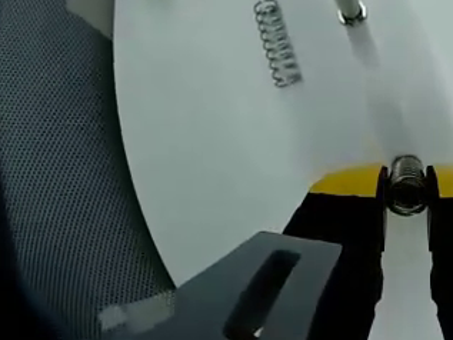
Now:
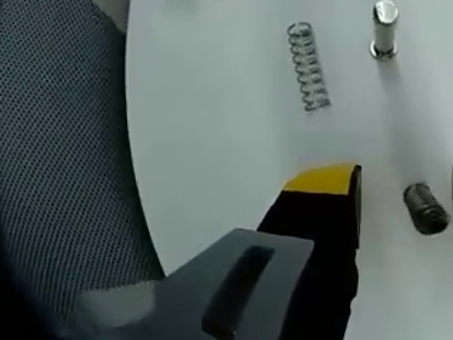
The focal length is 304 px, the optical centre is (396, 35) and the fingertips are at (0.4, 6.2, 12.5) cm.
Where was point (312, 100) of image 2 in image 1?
[281, 76]
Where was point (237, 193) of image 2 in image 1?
[223, 182]
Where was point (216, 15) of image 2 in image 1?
[190, 7]
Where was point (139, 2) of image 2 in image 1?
[122, 8]
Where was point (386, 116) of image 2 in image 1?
[362, 86]
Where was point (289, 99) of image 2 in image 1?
[261, 78]
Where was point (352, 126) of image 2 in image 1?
[327, 99]
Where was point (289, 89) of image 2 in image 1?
[260, 67]
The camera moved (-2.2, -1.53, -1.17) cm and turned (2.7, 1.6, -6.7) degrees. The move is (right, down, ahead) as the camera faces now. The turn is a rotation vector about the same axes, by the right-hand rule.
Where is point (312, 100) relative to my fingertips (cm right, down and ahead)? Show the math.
Match in image 1: (281, 76)
Lens distortion: small
With the camera's turn undone = (281, 76) rotated by (-2.7, -1.6, 6.7) degrees = (265, 77)
Parallax in x = 265 - 312 = -47 px
Pixels from centre = 265 - 396 = -131 px
Depth = (focal length · move right - pixels from centre · move ahead) / parallax = (304 · (-2.2) - (-131) · (-1.17)) / (-47) = (-668.8 - 153.27) / (-47) = -822.07 / (-47) = 17.5 cm
Right of the camera ≈ -5.0 cm
Down from the camera ≈ 3.9 cm
From the fingertips = (right, down, depth) - fingertips = (-5.0, 3.9, 17.5) - (0.4, 6.2, 12.5) = (-5.4, -2.3, 5.0) cm
Between the fingers? no
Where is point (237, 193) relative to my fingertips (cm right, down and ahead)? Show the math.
Match in image 1: (223, 182)
Lens distortion: too large to triangulate
Depth ≈ 15.4 cm
Right of the camera ≈ -10.0 cm
Down from the camera ≈ 10.0 cm
From the fingertips = (right, down, depth) - fingertips = (-10.0, 10.0, 15.4) - (0.4, 6.2, 12.5) = (-10.4, 3.8, 2.9) cm
Between the fingers? no
